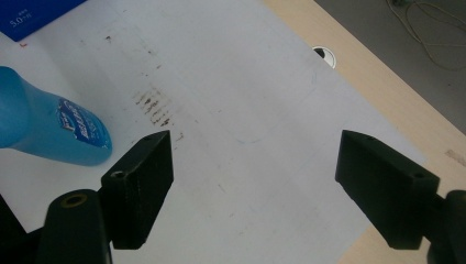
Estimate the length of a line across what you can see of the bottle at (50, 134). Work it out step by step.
Physical size ~ 6.9 cm
Opposite edges: (45, 158), (59, 95)
Size in the image = sqrt((59 - 45)**2 + (158 - 95)**2) = 65 px
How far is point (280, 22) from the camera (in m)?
0.416
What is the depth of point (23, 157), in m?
0.349
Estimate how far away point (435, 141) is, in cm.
39.3
